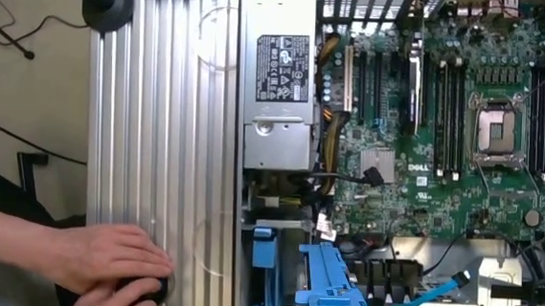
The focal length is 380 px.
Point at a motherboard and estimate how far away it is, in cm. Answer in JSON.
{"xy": [458, 120], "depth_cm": 49.3}
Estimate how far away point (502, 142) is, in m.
0.494
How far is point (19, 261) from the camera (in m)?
0.452
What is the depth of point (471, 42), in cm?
49.4
